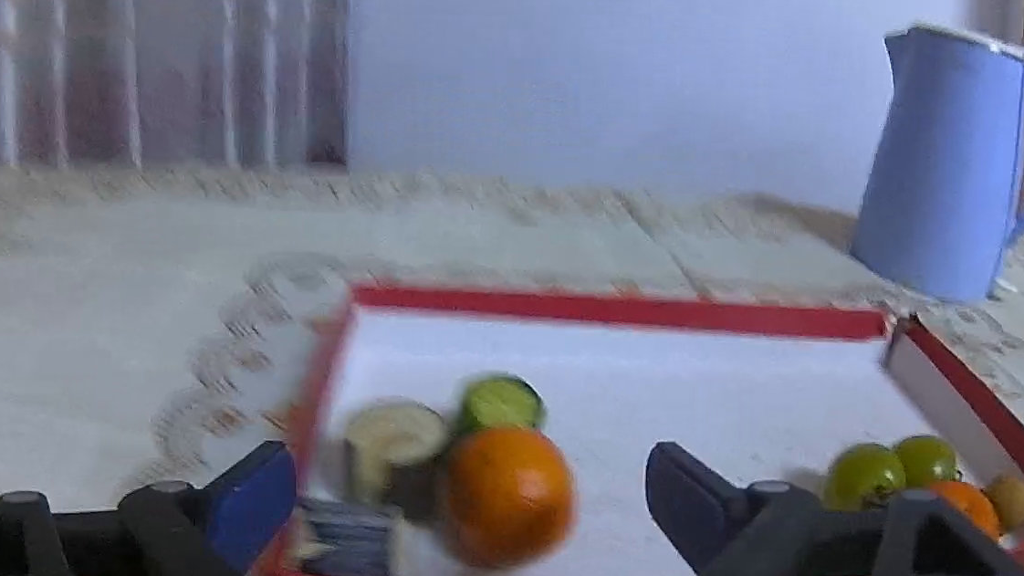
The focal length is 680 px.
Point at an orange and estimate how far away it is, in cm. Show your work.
Position in the image: (509, 484)
Edges: (445, 496), (573, 496)
Size in the image = 573 - 445 = 128 px
Actual size ≈ 3.9 cm
Distance from the camera = focal length × actual size / size in the image = 680 × 3.9 / 128 = 20.7 cm
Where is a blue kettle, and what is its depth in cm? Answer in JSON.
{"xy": [940, 220], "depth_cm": 47.7}
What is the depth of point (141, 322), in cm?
34.1
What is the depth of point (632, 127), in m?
1.148
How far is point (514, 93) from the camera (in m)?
1.198
